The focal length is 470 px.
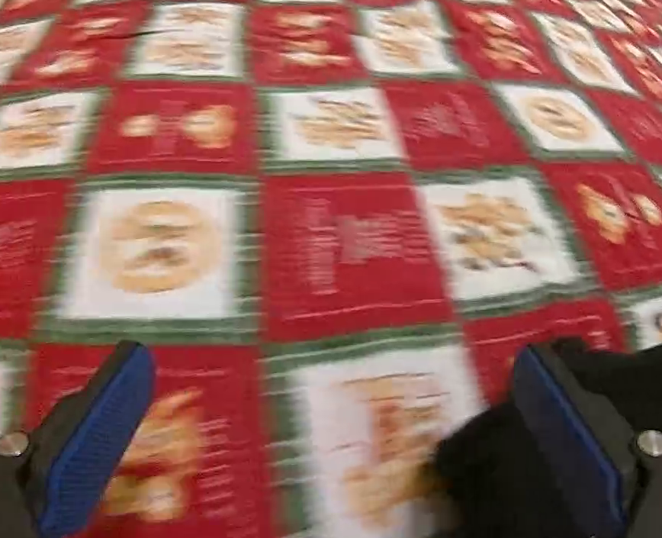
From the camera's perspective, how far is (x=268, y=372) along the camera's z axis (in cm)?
18.0

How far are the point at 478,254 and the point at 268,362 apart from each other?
4.64 inches

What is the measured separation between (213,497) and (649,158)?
0.351m

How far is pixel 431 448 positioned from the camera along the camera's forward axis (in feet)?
0.554

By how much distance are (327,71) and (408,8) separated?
162 mm

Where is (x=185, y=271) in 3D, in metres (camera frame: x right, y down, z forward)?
(-0.064, 0.002, 0.199)

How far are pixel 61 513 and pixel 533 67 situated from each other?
425 millimetres

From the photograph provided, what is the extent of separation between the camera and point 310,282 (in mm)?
207

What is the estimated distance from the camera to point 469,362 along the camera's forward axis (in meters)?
0.193

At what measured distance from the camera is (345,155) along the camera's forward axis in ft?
0.865

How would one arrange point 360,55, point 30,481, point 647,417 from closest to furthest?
point 30,481 < point 647,417 < point 360,55

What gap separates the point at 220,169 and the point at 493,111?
195 millimetres

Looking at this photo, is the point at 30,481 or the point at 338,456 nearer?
the point at 30,481

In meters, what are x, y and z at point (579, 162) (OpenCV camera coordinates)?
(0.165, -0.067, 0.273)

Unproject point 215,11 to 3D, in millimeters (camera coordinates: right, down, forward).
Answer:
(-105, -227, 363)

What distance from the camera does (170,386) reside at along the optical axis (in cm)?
16.9

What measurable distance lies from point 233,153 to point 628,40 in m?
0.513

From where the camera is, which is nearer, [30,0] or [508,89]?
[508,89]

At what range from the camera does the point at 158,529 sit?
0.139 meters

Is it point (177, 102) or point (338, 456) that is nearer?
point (338, 456)

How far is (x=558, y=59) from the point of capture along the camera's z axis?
0.368 metres

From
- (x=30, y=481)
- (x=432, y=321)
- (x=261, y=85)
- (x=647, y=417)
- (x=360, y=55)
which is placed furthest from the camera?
(x=360, y=55)

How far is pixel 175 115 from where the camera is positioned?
10.38 inches
